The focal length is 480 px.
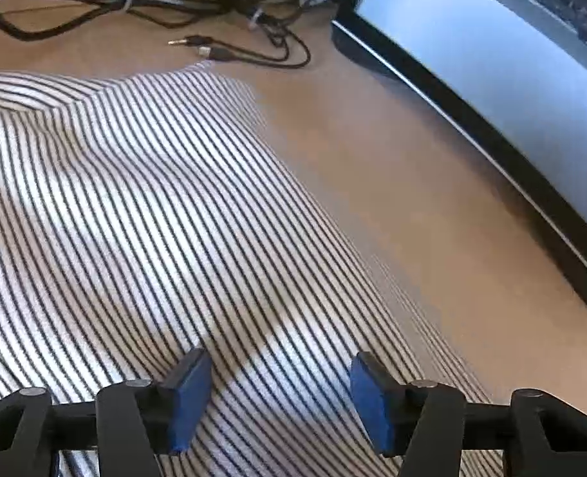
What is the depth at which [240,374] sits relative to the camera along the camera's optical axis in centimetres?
13.7

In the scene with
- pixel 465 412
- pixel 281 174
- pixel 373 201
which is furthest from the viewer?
pixel 373 201

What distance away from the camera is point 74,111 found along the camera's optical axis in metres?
0.174

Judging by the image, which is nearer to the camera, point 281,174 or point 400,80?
point 281,174

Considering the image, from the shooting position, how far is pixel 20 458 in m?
0.065

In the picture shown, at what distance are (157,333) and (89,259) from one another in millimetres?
32

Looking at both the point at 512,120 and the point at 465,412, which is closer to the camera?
the point at 465,412

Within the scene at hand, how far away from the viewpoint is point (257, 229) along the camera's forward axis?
165 millimetres

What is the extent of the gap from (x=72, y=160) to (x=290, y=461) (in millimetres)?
125

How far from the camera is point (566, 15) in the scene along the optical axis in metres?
0.260

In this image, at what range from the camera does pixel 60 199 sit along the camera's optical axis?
0.488 ft

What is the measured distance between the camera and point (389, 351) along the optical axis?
14.8 centimetres

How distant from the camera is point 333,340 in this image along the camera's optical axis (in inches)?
5.71

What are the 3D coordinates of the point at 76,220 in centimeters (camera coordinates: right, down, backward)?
(-7.0, -0.6, -14.7)

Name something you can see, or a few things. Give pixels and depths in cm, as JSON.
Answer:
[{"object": "striped garment", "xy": [121, 233], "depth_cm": 15.1}]

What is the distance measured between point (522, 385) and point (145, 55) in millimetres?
309

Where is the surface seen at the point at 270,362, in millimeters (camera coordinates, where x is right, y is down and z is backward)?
(-7, 36, -140)

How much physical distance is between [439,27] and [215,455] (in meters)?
0.340
